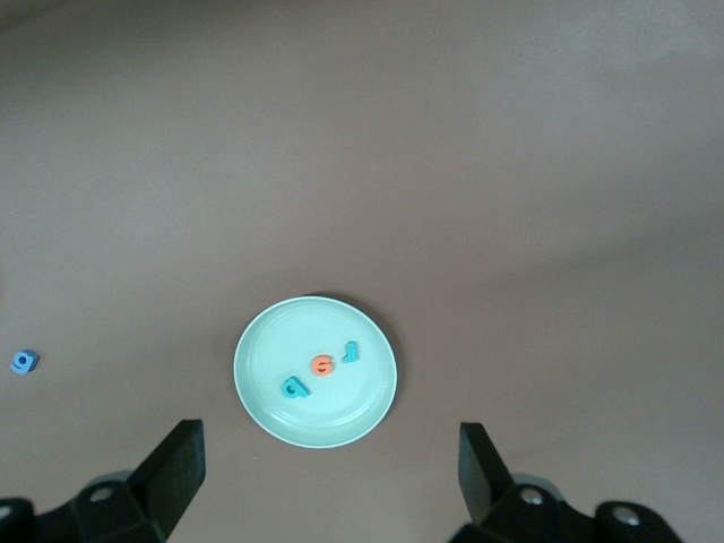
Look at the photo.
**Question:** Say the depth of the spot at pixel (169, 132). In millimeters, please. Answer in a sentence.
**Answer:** The z-distance from the camera to the spot at pixel (169, 132) is 501 millimeters.

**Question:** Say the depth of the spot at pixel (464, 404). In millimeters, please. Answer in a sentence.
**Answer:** The z-distance from the camera to the spot at pixel (464, 404) is 551 millimeters.

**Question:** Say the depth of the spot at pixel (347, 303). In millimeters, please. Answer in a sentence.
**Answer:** The z-distance from the camera to the spot at pixel (347, 303) is 532 millimeters.

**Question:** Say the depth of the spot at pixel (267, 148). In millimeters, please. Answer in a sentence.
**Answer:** The z-distance from the camera to the spot at pixel (267, 148) is 498 millimeters.

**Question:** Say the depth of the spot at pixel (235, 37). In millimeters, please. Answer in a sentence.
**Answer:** The z-distance from the camera to the spot at pixel (235, 37) is 474 millimeters.

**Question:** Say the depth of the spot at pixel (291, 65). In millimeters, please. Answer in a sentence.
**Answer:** The z-distance from the camera to the spot at pixel (291, 65) is 477 millimeters.

